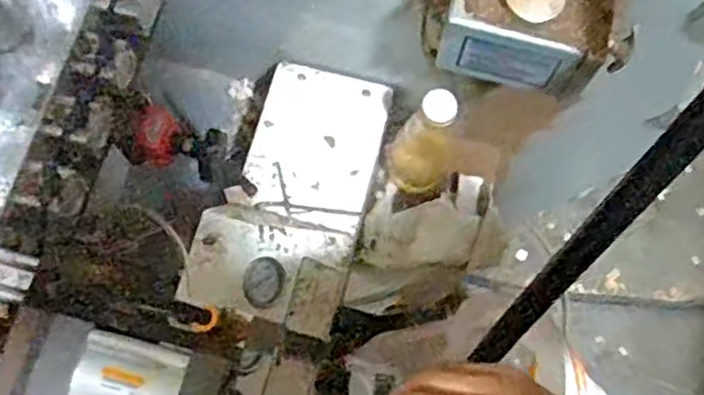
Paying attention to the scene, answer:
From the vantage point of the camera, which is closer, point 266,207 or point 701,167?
point 266,207

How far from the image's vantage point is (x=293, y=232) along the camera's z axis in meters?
0.791

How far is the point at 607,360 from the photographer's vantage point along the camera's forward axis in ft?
5.024

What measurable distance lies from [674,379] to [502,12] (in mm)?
1207

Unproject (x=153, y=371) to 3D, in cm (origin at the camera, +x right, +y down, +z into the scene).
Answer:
(-15.0, 13.2, 54.2)

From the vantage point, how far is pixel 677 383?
152.5 cm

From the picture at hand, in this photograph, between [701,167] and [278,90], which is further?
[701,167]

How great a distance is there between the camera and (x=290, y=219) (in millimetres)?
851

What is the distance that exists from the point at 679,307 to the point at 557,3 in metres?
1.164

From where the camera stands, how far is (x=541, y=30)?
59.7 cm

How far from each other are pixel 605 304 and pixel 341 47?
96.9 centimetres

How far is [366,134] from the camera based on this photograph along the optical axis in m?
0.896

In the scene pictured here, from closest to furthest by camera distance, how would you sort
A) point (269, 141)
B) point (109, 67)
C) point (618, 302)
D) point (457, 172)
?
point (109, 67)
point (269, 141)
point (457, 172)
point (618, 302)

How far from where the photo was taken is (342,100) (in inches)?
35.83

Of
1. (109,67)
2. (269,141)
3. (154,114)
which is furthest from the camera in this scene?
(269,141)

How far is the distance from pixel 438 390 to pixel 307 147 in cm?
52.1

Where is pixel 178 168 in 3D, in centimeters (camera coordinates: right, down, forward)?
(-19.2, -3.2, 79.2)

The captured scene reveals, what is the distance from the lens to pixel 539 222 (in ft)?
5.297

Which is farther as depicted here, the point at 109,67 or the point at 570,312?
the point at 570,312

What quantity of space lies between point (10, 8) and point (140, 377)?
38.0 centimetres

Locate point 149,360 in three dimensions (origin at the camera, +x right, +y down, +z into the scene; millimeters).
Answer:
(-154, 124, 544)

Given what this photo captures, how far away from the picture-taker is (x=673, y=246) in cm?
158.5

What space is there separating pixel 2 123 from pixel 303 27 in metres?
0.355
